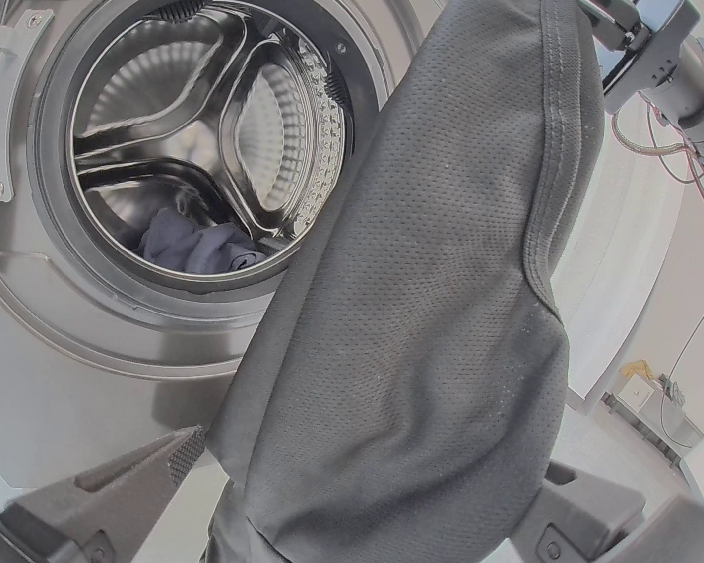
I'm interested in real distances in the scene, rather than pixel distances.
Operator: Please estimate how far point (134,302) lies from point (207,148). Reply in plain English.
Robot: Somewhere around 32.6 cm.
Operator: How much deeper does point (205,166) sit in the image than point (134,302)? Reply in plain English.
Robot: Approximately 22.0 cm.
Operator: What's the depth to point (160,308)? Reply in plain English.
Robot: The depth is 18.8 cm.
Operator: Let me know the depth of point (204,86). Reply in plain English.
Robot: It's about 32.0 cm away.
